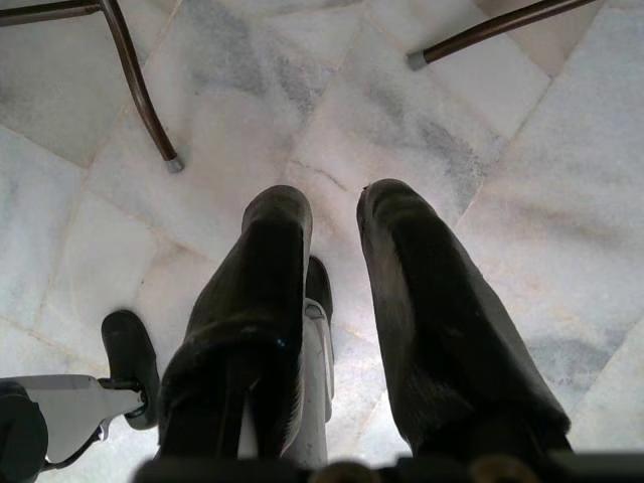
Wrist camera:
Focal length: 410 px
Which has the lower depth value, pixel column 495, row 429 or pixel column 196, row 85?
pixel column 495, row 429
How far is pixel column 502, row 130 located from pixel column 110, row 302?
68.4cm
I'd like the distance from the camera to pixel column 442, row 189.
64.7cm
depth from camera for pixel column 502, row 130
63.9cm
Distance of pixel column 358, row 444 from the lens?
67.2cm
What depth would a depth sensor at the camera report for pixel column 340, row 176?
65.0cm
